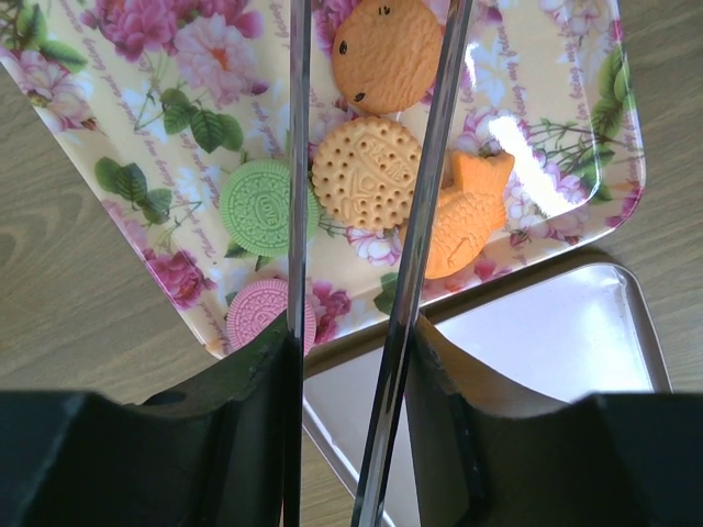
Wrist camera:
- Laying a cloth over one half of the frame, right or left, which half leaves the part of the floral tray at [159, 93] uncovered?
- right
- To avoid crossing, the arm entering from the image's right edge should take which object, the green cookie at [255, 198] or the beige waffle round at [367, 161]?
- the beige waffle round
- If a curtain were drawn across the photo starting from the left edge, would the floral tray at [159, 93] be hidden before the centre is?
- yes
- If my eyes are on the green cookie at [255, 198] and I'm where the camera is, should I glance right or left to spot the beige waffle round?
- right
